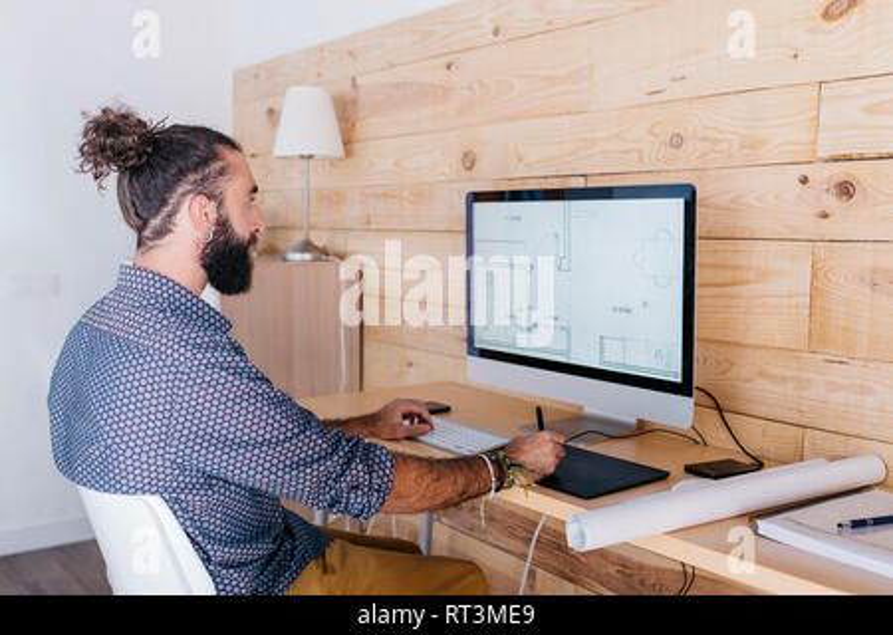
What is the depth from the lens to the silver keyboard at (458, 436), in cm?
171.4
